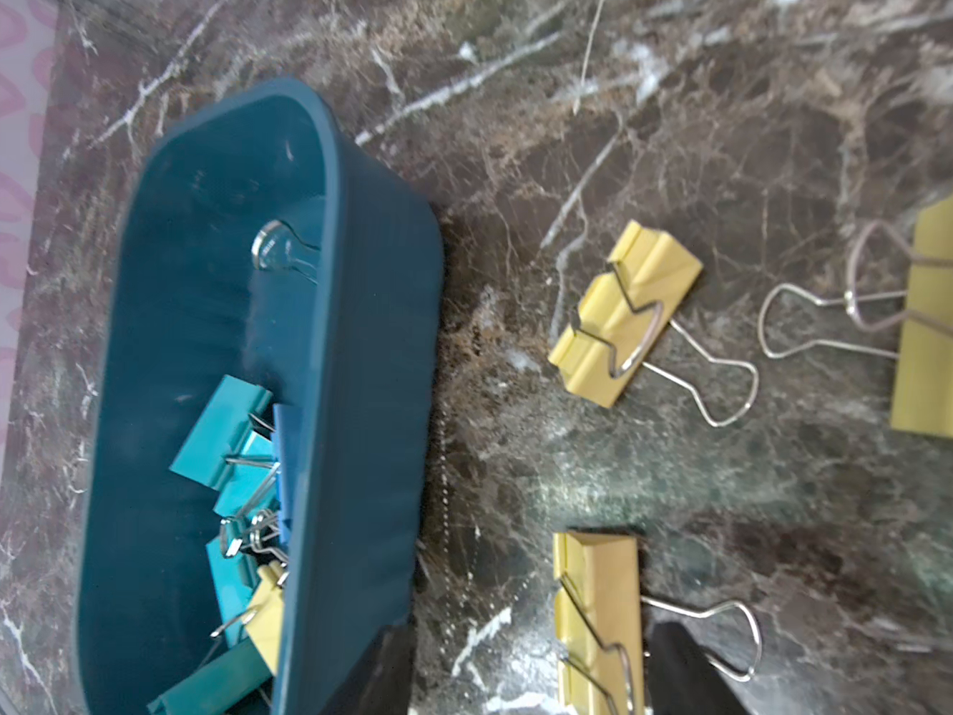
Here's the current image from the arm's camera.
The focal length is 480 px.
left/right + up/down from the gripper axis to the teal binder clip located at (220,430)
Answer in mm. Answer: It's 153mm left and 40mm down in the gripper's frame.
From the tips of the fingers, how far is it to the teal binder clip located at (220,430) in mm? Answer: Distance is 212mm.
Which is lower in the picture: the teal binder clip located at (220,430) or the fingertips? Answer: In the picture, the fingertips appear lower than the teal binder clip located at (220,430).
